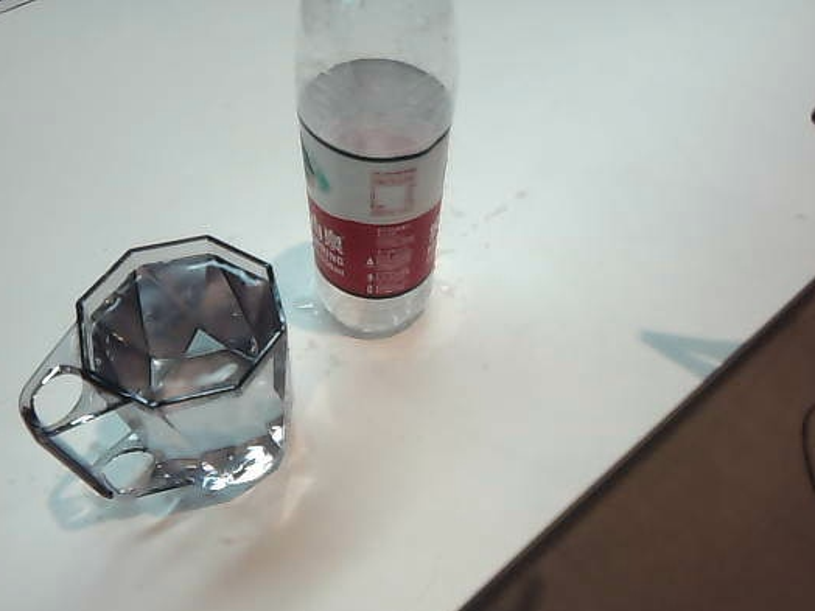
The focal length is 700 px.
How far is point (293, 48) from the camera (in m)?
0.53
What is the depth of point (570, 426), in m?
0.36
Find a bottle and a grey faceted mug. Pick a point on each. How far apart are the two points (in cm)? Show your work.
Bottle: at (377, 61), depth: about 26.1 cm
Grey faceted mug: at (165, 412), depth: about 26.0 cm
Gap in the image plane: about 15.1 cm
Depth gap = 26.1 - 26.0 = 0.1 cm
Straight-line distance = sqrt(gap in the image plane^2 + depth gap^2) = sqrt(15.1^2 + 0.1^2) = 15.1 cm
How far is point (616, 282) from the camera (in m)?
0.41
